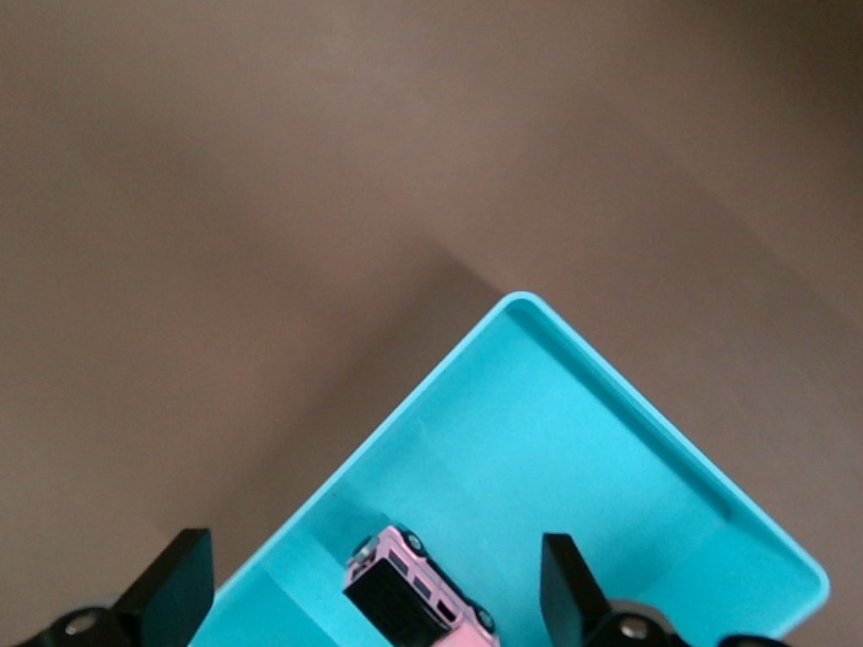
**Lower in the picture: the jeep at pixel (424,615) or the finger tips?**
the jeep at pixel (424,615)

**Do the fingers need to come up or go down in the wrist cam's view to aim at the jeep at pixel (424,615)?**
down

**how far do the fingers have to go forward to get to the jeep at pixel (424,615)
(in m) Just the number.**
0.204

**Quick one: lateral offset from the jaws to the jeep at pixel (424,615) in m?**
right by 0.017

